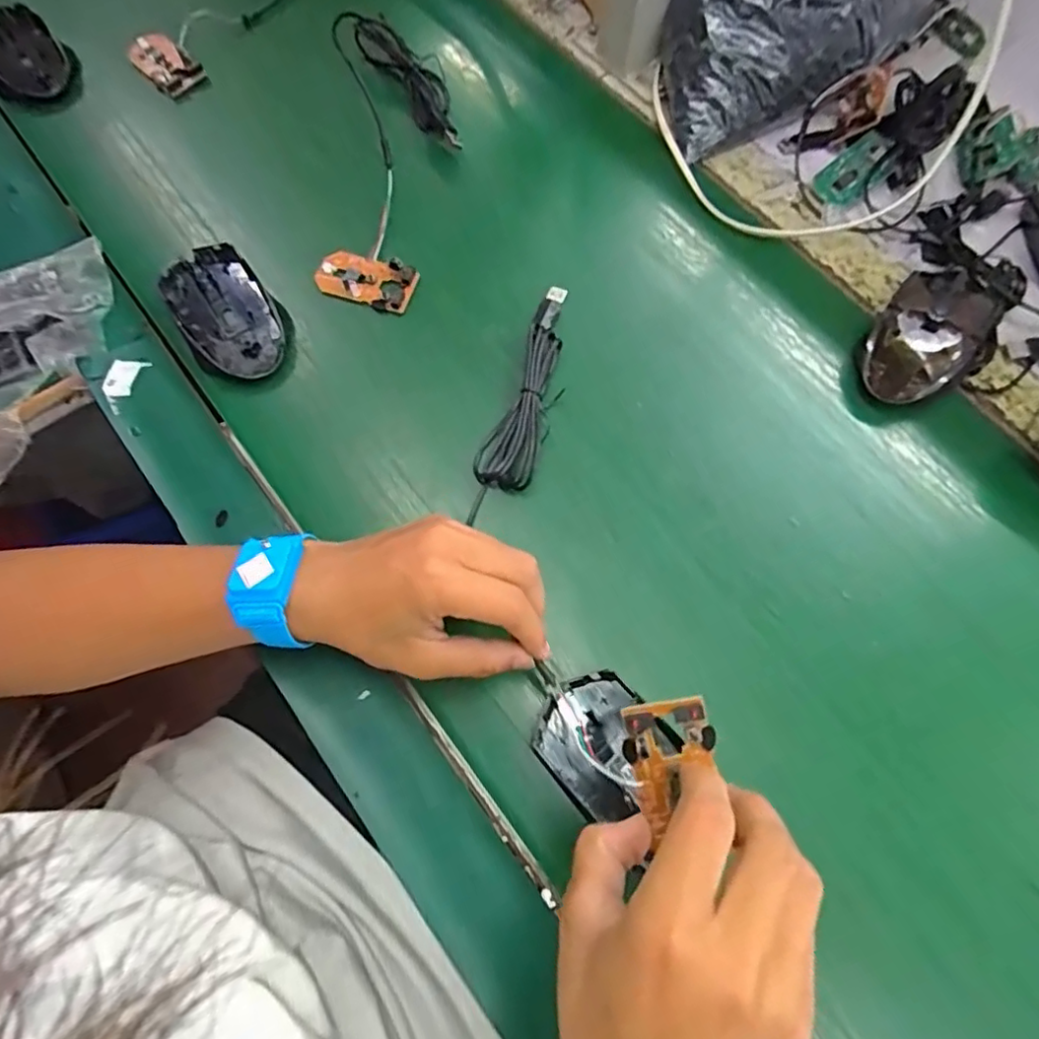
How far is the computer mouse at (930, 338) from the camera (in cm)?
40.0
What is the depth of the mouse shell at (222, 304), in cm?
41.8
